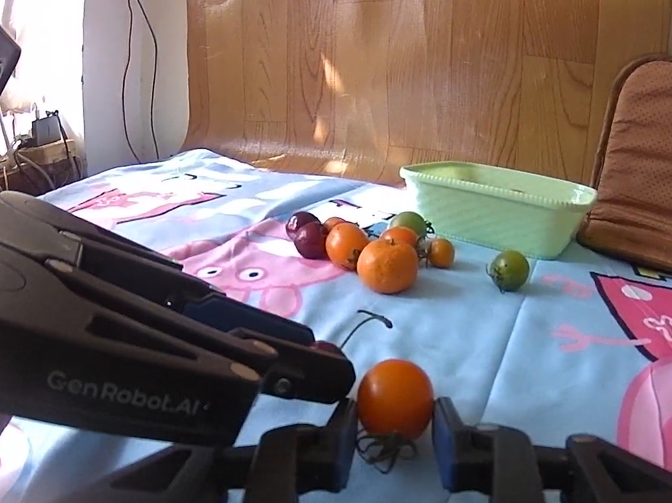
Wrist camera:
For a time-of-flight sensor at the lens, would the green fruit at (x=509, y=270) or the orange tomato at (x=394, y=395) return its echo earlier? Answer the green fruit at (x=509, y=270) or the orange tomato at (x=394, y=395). The orange tomato
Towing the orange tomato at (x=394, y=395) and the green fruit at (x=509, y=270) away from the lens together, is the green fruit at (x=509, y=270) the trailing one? No
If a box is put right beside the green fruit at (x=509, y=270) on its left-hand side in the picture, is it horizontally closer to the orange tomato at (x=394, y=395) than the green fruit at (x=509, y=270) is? Yes
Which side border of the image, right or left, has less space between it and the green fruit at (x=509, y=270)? Right
